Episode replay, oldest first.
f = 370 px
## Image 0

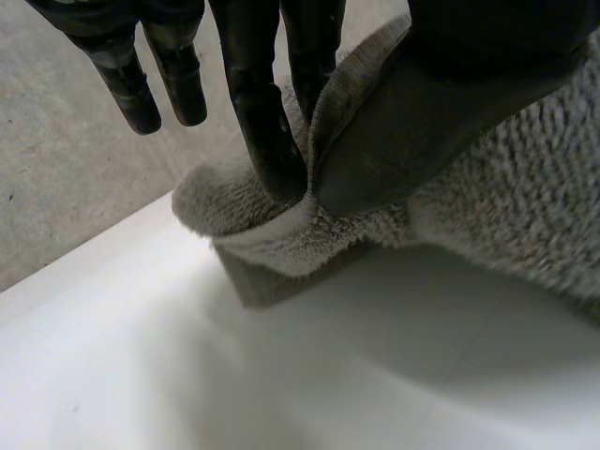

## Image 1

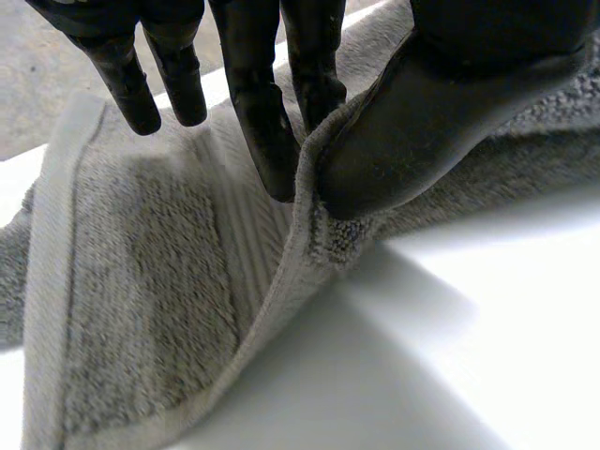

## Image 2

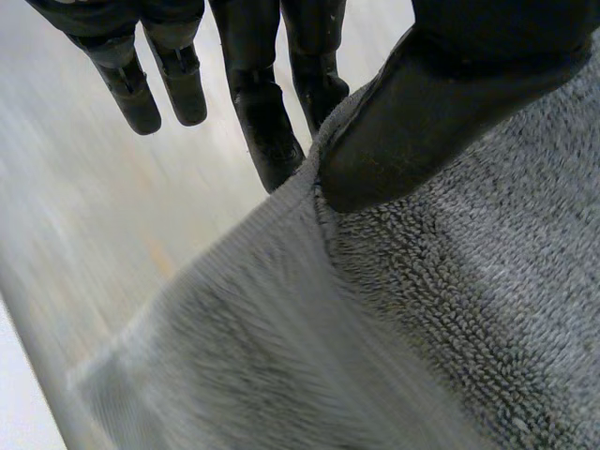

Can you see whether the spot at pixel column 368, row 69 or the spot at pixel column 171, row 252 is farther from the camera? the spot at pixel column 368, row 69
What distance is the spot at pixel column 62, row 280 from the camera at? ~55 centimetres
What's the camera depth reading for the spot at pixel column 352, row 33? ~68 centimetres
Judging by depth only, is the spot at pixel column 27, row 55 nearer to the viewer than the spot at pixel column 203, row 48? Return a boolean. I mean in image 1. true
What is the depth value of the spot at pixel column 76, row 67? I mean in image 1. ~57 centimetres
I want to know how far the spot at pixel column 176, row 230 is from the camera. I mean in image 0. ~47 centimetres
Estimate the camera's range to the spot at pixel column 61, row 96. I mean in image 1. ~57 centimetres
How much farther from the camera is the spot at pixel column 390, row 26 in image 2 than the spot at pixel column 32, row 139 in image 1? 11 centimetres
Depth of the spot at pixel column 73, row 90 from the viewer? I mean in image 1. ~58 centimetres
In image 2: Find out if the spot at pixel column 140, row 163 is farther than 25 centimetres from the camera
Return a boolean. true
